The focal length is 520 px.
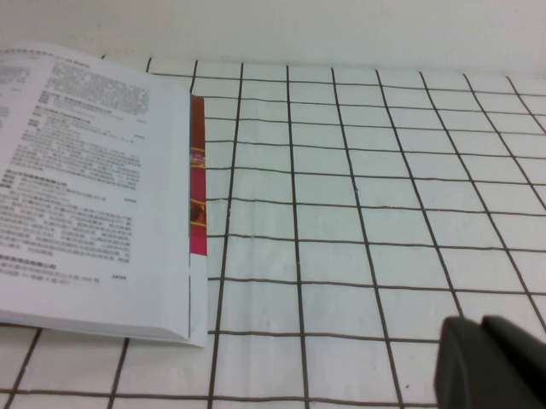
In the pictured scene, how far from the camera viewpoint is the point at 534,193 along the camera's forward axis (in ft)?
1.502

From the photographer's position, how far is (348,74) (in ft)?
1.871

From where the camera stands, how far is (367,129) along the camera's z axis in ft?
1.627

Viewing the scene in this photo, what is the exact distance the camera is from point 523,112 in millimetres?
553

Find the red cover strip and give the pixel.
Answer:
(196, 170)

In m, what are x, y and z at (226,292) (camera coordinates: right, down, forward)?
(-0.030, 0.052, 0.346)

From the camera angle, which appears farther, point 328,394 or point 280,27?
point 280,27

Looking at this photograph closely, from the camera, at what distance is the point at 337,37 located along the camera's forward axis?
1.787 feet

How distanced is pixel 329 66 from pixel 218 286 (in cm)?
32.2

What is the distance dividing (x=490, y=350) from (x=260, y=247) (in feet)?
0.923

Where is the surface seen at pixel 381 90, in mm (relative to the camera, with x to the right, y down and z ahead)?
(117, -133, 553)

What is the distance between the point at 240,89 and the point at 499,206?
268mm

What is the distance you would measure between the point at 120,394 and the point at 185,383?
0.117 feet

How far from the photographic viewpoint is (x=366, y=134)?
49.1 cm

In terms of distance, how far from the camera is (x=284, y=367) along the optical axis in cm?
31.2

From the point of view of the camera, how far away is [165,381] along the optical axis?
0.980 ft

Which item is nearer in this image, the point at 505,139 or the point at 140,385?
the point at 140,385

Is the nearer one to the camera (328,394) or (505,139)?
(328,394)
